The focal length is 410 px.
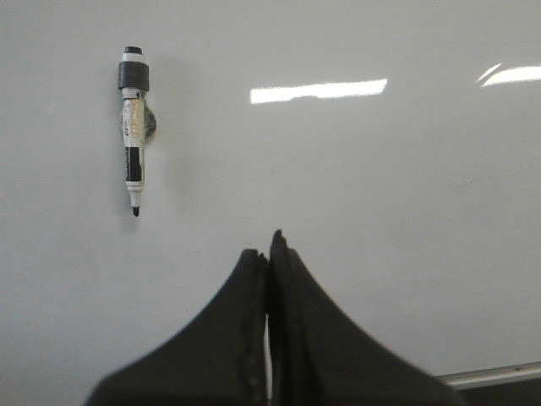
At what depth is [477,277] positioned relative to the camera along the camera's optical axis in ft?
1.353

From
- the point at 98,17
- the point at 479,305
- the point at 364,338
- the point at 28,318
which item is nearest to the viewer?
the point at 364,338

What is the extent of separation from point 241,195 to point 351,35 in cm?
17.3

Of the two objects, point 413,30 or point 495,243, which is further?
point 495,243

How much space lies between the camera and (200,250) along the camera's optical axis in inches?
15.15

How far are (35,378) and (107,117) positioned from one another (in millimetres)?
253

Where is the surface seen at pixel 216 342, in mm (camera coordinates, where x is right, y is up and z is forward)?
(-9, -27, 72)

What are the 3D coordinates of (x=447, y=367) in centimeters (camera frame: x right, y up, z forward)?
(17.9, -18.6, 42.5)

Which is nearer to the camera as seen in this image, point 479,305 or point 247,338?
point 247,338

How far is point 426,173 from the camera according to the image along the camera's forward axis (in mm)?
393

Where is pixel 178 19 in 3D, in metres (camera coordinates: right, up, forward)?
(-0.079, 0.141, 0.356)

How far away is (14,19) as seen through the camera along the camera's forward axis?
13.57 inches

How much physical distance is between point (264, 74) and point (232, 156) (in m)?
0.077

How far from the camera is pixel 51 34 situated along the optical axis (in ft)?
1.148

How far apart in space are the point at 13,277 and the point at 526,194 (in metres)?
0.482

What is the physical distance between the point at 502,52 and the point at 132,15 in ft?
1.085

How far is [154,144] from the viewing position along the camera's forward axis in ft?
1.209

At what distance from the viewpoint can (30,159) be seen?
0.361 m

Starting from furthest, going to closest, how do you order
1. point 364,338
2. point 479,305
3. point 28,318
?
point 479,305 > point 28,318 > point 364,338

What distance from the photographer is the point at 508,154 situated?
1.301 feet

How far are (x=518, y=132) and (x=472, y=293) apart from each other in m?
0.162

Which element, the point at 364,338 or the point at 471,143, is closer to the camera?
the point at 364,338

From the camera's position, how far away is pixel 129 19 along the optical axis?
0.354 m
